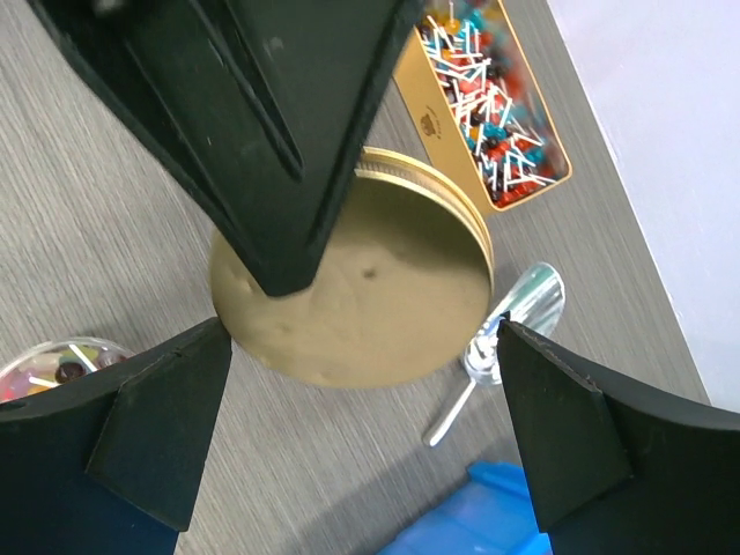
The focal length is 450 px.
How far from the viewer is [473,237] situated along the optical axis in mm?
116

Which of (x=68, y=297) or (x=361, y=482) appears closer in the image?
(x=68, y=297)

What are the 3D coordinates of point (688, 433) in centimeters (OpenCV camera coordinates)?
(4.3, 2.1, 6.0)

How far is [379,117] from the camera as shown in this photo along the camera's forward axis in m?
0.401

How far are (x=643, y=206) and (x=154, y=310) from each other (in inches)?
20.97

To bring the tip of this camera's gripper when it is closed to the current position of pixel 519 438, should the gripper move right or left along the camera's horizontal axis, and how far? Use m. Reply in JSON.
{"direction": "right", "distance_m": 0.046}

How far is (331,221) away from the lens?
0.344ft

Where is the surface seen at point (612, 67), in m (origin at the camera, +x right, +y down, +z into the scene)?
(0.269, -0.235, 0.502)

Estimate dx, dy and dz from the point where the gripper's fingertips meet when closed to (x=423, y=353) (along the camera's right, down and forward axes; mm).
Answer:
(19, 6, -9)

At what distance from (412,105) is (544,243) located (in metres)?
0.195

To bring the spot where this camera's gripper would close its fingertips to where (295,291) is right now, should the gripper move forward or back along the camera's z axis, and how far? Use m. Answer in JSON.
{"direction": "back", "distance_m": 0.030}

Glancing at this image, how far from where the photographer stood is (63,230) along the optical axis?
11.22 inches

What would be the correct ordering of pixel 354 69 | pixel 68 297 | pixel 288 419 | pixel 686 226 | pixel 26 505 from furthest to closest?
pixel 686 226 > pixel 288 419 > pixel 68 297 > pixel 354 69 > pixel 26 505

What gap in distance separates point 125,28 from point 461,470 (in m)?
0.392

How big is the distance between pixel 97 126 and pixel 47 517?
30.2 centimetres

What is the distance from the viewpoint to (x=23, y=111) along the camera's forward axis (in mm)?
285

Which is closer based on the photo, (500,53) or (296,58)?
(296,58)

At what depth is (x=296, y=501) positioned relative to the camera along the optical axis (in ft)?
1.064

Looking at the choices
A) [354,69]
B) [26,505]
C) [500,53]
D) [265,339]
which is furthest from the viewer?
[500,53]

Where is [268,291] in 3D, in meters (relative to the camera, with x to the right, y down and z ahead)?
(-0.027, 0.004, 0.118)

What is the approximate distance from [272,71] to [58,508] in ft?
0.270

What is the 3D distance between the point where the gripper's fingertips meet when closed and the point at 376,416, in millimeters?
231

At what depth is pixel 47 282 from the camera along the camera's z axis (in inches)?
10.93

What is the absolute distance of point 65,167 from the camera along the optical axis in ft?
0.952

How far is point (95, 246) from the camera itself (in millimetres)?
292

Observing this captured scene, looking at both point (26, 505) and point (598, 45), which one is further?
point (598, 45)

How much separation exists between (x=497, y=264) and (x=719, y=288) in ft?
0.906
